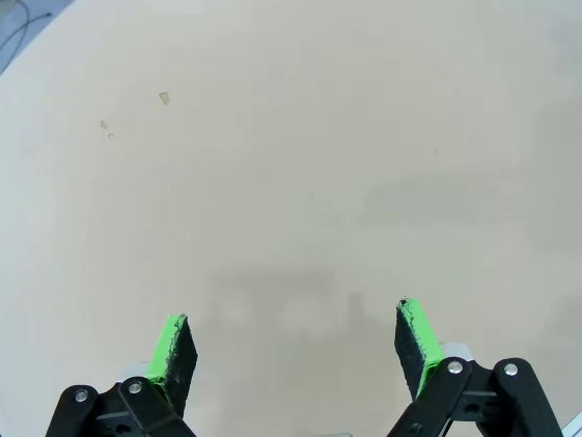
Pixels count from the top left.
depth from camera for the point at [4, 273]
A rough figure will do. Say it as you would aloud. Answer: twenty-eight centimetres
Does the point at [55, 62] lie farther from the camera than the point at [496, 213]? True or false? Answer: true
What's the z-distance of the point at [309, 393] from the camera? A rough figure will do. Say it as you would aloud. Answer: twenty-four centimetres
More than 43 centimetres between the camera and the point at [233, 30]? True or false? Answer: false
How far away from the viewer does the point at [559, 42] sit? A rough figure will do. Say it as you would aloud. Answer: twenty-four centimetres
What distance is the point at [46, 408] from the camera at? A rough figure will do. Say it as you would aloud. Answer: twenty-seven centimetres
